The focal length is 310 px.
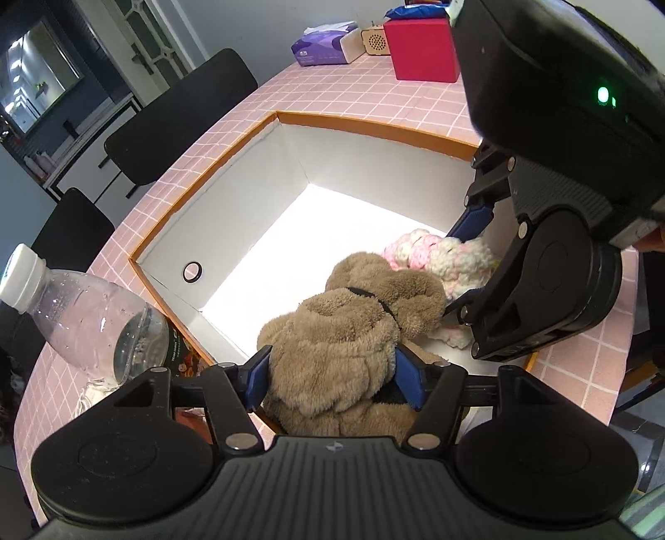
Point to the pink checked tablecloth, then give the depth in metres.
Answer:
(354,95), 0.502 metres

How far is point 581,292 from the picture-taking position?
0.255 feet

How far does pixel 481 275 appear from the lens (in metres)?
0.19

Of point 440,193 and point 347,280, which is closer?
point 347,280

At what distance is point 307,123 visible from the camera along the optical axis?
11.13 inches

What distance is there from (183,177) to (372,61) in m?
0.48

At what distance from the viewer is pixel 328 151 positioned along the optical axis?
304 millimetres

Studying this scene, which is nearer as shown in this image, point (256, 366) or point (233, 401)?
point (233, 401)

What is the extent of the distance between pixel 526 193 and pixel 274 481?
13.7 cm

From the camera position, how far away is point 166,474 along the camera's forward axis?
4.5 cm

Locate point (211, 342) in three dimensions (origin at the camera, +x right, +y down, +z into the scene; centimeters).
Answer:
(-12.5, 6.6, 29.4)

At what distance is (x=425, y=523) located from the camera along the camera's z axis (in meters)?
0.04

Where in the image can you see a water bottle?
(95, 315)

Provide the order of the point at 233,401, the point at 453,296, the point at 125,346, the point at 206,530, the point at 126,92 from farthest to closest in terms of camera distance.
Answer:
the point at 126,92 > the point at 453,296 > the point at 125,346 > the point at 233,401 > the point at 206,530

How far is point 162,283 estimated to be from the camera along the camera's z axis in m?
0.28

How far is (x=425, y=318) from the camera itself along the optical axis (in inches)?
6.93

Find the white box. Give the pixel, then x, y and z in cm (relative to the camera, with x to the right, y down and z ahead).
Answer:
(249,200), at (-9.3, -8.3, 32.3)

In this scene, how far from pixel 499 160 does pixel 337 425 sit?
16.2cm

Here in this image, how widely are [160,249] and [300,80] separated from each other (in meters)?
0.56

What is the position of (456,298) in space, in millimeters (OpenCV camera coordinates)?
(75, 14, 186)

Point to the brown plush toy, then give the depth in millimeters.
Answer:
(354, 332), 137 millimeters
